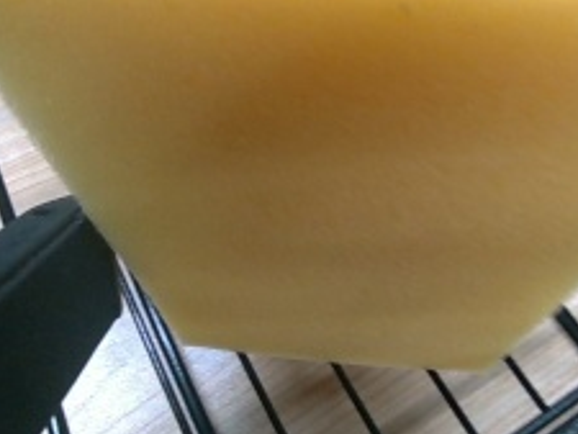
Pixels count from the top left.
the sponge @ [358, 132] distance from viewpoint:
5 cm
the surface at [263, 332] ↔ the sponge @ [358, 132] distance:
7 cm
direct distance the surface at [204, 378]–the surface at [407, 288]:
9 cm
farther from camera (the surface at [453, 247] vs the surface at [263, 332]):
The surface at [263, 332]
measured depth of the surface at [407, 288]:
9 cm
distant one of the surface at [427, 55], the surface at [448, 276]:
The surface at [448, 276]
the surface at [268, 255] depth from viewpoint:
8 cm
